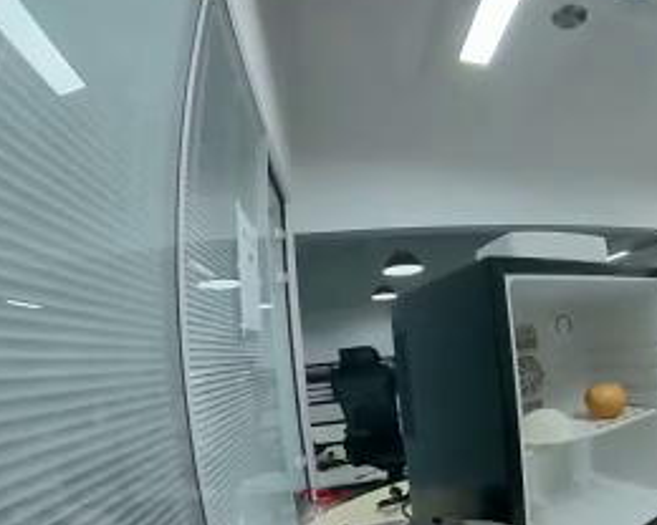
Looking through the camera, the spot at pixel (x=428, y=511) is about 58.0 cm away.
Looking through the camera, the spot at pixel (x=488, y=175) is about 319.6 cm away.
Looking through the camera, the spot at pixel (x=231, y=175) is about 153.6 cm away.
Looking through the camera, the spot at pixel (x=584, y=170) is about 314.0 cm away.
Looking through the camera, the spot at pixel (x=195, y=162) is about 113.5 cm away.
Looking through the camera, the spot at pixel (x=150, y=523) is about 59.4 cm away.
